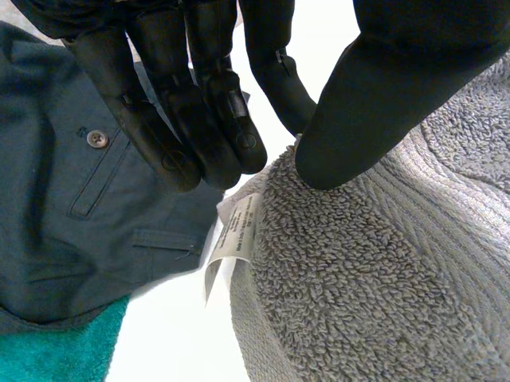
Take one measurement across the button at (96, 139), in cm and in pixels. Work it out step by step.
Real size: about 1.5 cm
Edges: (87, 139), (107, 139)
Apparent size = 107 - 87 = 20 px
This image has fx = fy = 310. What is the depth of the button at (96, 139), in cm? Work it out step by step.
Distance = focal length * real size / apparent size = 310 * 1.5 / 20 = 23.2 cm
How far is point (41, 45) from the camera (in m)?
0.235
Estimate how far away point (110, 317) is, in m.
0.238
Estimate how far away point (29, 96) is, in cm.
23.0
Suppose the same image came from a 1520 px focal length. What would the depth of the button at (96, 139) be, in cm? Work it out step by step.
Distance = focal length * real size / apparent size = 1520 * 1.5 / 20 = 114.0 cm
